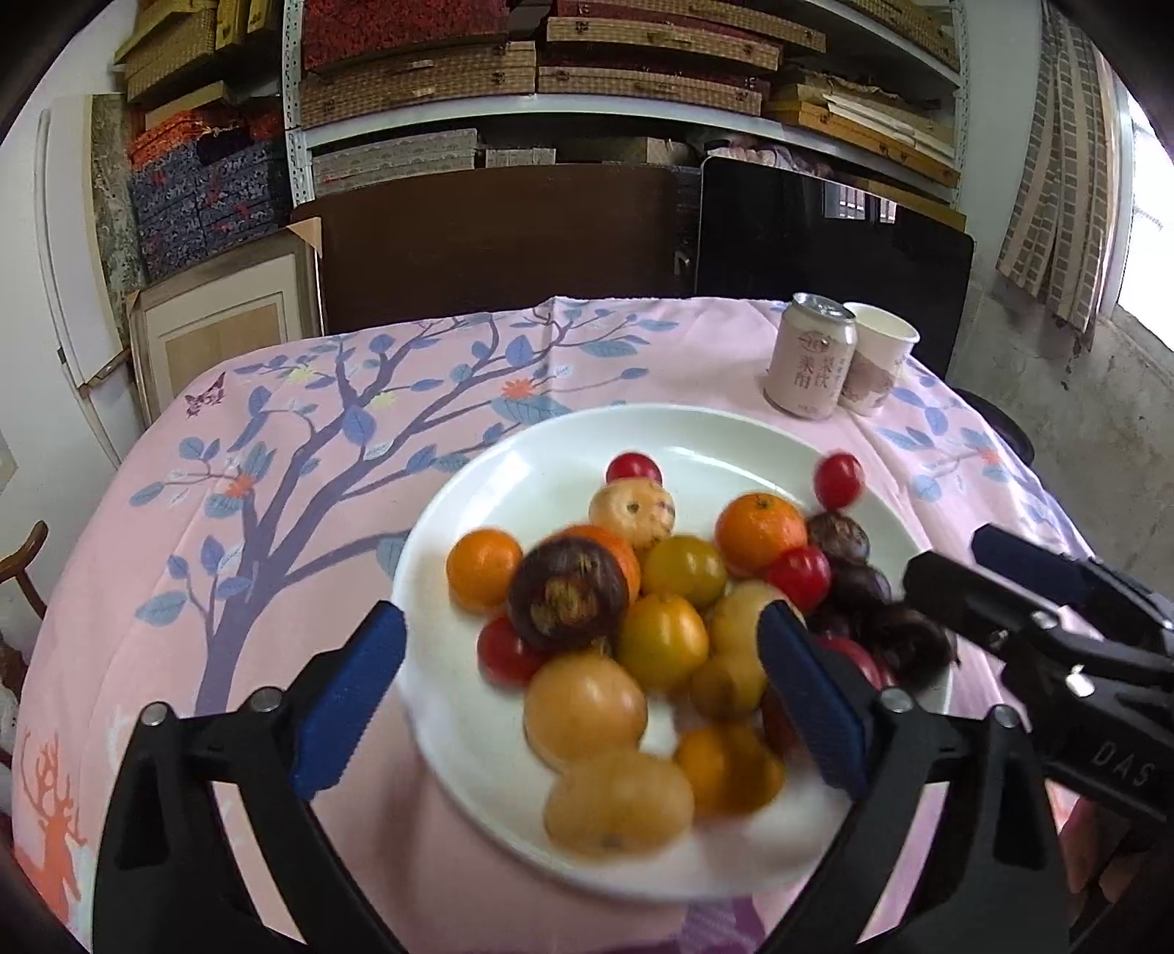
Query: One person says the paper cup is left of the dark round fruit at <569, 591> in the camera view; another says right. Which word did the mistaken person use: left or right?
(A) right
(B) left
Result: (B) left
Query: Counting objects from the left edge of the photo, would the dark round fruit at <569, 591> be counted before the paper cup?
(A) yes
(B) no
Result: (A) yes
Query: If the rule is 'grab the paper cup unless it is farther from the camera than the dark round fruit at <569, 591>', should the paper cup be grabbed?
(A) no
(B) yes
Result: (A) no
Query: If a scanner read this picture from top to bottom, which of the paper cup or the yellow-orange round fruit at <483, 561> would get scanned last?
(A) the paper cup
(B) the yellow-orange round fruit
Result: (B) the yellow-orange round fruit
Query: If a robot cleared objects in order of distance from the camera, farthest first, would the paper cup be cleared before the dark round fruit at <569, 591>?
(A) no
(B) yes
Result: (B) yes
